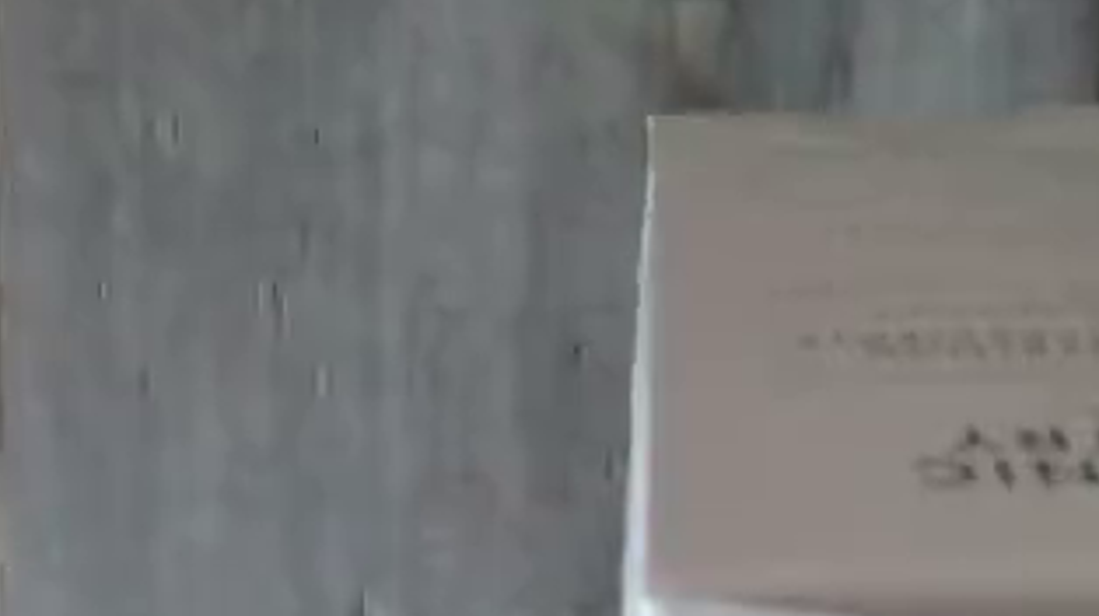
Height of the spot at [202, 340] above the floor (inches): 0.0
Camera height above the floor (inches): 17.4
